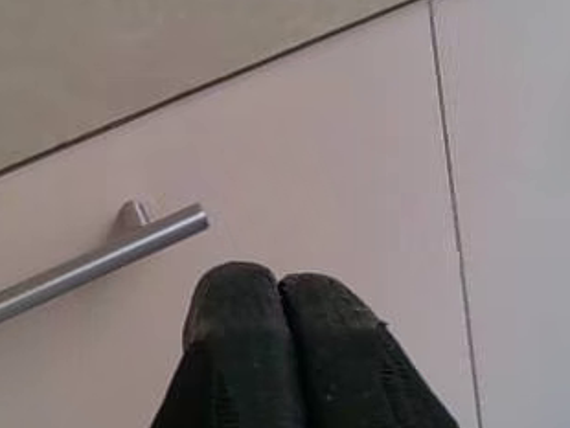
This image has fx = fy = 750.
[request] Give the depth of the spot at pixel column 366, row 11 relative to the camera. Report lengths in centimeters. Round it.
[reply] approx. 29 cm
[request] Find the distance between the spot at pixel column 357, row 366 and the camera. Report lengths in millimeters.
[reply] approx. 71 mm
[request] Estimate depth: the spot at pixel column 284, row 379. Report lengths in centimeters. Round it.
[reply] approx. 7 cm
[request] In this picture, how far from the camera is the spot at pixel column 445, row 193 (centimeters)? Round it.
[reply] approx. 37 cm
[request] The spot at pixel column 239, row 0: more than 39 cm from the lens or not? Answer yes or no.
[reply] no
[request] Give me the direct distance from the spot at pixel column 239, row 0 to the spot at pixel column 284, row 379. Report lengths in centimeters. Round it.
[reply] approx. 22 cm
